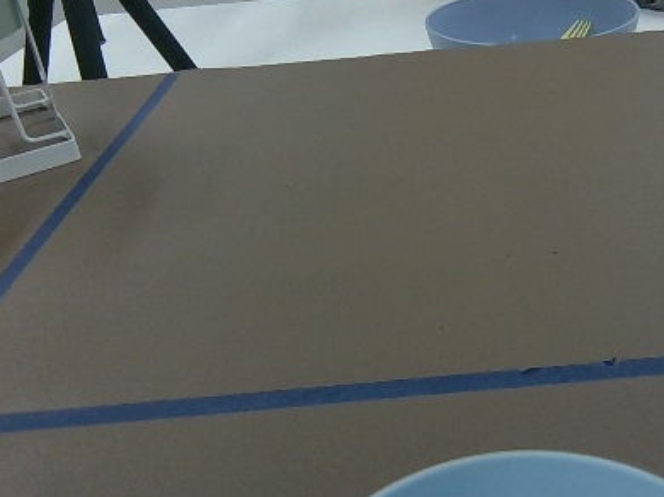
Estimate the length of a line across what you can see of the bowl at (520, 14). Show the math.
True span ≈ 19.7 cm
Edge pixels: (426, 24), (634, 4)
Apparent span = √((634 - 426)² + (24 - 4)²) = 209 px
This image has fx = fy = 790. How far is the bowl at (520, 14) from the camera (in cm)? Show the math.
Depth = focal length · true span / apparent span = 790 · 19.7 / 209 = 74.5 cm
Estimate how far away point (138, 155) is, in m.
0.50
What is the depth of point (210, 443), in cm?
27.4
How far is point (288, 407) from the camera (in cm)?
28.6
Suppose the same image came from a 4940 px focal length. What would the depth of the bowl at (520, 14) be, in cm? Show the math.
Depth = focal length · true span / apparent span = 4940 · 19.7 / 209 = 465.6 cm
